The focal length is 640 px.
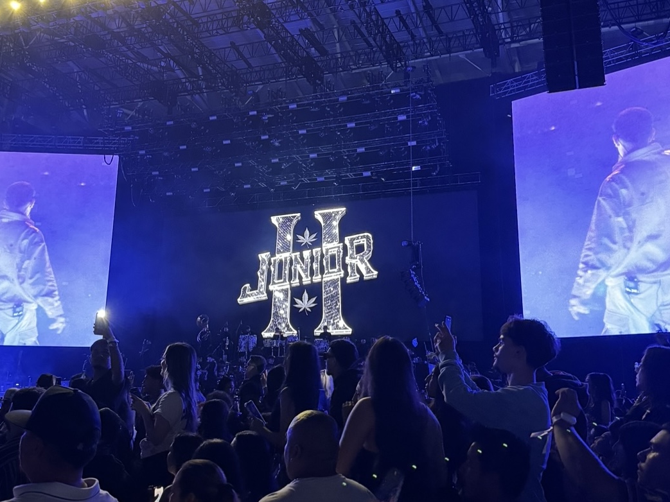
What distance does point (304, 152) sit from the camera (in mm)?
13230

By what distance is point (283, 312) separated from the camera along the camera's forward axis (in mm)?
13858

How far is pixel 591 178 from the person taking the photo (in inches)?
397

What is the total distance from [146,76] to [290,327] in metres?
6.40

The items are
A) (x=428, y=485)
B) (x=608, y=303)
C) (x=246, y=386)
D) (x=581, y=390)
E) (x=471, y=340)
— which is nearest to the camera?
(x=428, y=485)

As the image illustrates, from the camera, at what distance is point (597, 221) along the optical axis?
9901 millimetres

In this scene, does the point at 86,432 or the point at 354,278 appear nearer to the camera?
the point at 86,432

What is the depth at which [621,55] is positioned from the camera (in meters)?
10.5

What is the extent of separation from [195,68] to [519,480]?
550 inches

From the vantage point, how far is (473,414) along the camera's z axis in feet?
8.15

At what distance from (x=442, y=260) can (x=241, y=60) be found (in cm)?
609

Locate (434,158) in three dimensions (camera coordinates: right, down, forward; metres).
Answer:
(1.99, -1.84, 12.70)

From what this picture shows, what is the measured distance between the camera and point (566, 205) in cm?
1034

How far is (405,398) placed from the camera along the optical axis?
8.16 feet

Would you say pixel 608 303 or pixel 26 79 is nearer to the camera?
pixel 608 303

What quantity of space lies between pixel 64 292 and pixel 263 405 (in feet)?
33.9

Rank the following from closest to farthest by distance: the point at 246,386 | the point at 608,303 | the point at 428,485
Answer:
the point at 428,485 < the point at 246,386 < the point at 608,303

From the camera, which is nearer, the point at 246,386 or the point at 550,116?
the point at 246,386

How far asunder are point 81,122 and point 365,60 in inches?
313

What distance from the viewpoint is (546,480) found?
2.68 metres

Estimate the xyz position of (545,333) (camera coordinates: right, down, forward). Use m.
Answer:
(0.90, 0.35, 2.71)

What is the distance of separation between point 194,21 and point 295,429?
11184 millimetres

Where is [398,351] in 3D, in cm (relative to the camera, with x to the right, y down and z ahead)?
(26, 41, 257)
